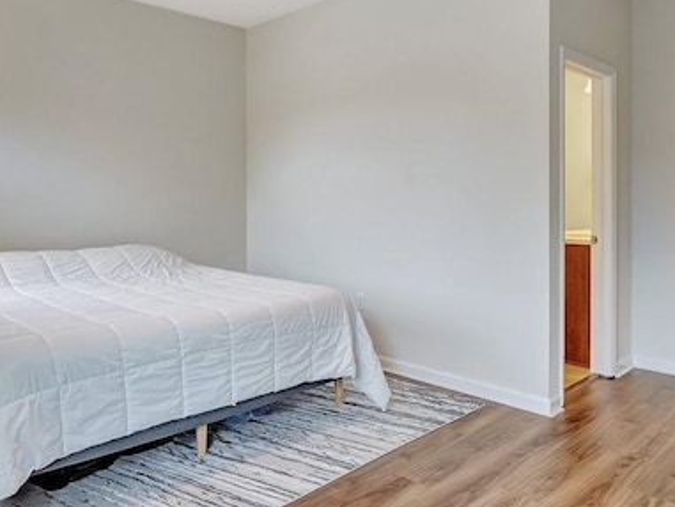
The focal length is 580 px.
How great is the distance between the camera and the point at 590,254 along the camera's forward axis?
4.16 m

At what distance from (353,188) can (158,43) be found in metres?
1.91

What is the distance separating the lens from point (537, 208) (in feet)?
10.9

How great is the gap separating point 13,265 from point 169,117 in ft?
5.91

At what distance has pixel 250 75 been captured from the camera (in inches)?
198

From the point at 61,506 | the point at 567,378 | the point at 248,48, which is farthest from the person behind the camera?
the point at 248,48

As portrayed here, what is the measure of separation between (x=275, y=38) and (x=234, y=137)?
0.89m

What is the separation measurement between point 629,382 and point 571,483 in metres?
1.73

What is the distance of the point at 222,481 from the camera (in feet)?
7.89

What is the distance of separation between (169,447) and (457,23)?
2.93 m

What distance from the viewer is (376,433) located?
2.98 meters

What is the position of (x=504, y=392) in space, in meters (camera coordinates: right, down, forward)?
(0.96, 0.81, 3.51)

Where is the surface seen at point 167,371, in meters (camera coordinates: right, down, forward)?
(-0.71, 0.49, 2.33)

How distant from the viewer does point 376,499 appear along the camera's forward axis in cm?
232

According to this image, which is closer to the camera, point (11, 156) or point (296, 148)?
point (11, 156)

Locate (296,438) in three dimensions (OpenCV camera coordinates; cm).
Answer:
(-21, 93, 288)

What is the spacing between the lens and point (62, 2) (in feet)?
12.5

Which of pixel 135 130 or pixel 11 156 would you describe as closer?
pixel 11 156

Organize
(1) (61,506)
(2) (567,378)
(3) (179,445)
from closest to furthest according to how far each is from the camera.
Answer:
(1) (61,506)
(3) (179,445)
(2) (567,378)

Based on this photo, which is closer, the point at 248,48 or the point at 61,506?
the point at 61,506

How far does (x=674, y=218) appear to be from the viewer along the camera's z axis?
4.16 metres

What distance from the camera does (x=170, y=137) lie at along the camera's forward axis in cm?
453

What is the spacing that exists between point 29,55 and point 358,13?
2.29 metres
